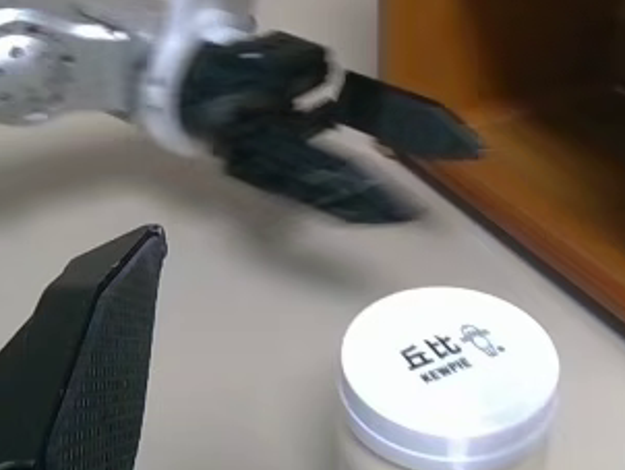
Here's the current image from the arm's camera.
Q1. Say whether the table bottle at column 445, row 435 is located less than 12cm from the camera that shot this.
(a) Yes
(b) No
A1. b

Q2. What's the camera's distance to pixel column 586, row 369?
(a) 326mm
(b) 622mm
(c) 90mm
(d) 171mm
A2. a

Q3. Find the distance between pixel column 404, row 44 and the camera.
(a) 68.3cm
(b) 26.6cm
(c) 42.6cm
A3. c

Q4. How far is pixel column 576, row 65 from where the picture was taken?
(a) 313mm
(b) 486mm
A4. b

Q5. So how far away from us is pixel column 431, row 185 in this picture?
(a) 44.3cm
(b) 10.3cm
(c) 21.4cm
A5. a

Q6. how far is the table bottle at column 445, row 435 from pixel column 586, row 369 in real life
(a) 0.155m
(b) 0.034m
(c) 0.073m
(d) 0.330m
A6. a

